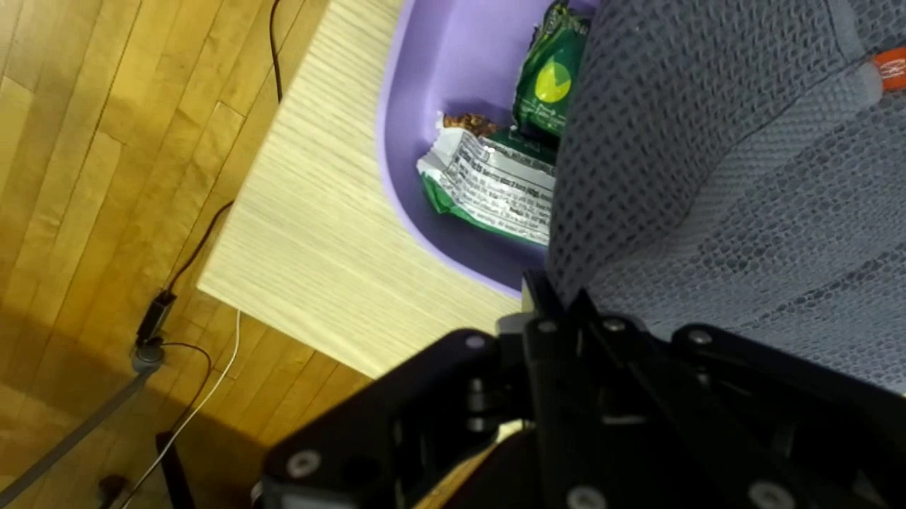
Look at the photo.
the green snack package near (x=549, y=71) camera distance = 18.8 centimetres
